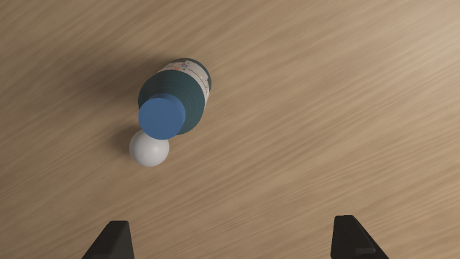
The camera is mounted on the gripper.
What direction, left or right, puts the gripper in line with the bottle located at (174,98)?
left
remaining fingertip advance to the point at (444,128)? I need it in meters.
approx. 0.214 m
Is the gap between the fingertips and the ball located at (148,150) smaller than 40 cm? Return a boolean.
true
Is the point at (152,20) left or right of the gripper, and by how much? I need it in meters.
left: 0.072 m
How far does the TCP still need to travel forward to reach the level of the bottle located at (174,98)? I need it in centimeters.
approx. 11.8 cm
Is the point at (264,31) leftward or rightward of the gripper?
right
